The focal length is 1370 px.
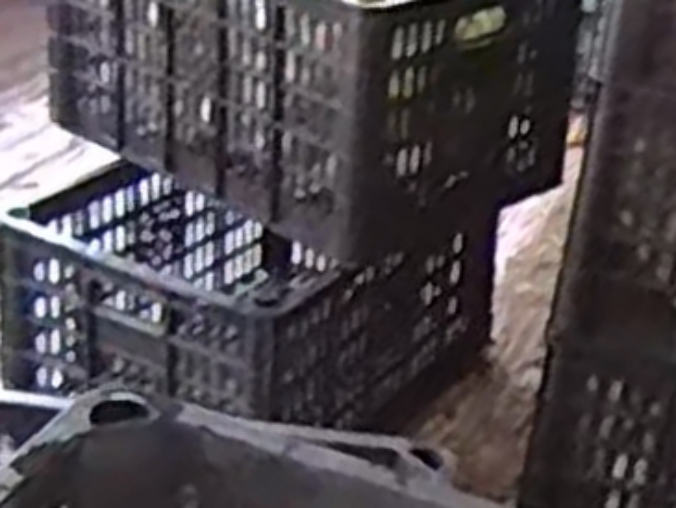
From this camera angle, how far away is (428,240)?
124.2 centimetres

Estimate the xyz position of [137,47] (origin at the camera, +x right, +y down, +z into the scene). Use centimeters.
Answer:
(-18.2, -18.9, 126.0)

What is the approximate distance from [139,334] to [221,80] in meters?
0.228

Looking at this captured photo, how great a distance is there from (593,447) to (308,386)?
238 millimetres

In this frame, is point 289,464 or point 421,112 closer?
point 289,464

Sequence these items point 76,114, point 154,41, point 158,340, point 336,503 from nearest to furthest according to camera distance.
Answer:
point 336,503
point 158,340
point 154,41
point 76,114

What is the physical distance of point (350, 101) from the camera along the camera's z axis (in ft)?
3.458

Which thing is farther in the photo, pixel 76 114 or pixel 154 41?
pixel 76 114

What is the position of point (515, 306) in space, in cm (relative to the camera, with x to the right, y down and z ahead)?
(19.8, 5.9, 151.8)

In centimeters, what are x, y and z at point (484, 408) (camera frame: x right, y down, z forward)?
(14.3, 15.1, 133.2)

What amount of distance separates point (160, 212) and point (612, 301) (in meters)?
0.490

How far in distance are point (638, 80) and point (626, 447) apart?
31.1 cm

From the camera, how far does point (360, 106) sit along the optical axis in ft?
3.472

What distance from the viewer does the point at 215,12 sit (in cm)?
114.4

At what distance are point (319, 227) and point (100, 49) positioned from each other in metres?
0.339

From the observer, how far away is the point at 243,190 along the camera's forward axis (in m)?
1.183

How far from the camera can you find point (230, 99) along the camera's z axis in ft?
3.820

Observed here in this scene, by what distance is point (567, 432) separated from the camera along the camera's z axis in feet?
3.647

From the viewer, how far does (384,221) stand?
1.150 m

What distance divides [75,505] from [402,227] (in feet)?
2.225

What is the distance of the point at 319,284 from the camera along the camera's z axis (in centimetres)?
109.9

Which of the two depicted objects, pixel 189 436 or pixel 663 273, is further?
pixel 663 273

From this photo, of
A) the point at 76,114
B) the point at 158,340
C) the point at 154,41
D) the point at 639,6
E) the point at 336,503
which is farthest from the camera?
the point at 76,114
